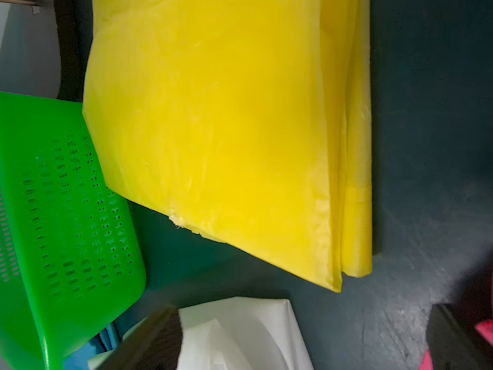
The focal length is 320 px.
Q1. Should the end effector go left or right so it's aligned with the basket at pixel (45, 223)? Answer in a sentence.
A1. The basket is positioned to the gripper's left.

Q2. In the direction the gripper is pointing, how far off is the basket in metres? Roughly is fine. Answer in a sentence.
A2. Only counting the approach direction, the basket is forward of the fingertip plane by 0.14m.

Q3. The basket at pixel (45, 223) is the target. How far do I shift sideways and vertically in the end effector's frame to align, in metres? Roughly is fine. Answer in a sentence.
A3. The alignment correction needed for the basket at pixel (45, 223) in the gripper's frame is 0.20m left and 0.08m down.

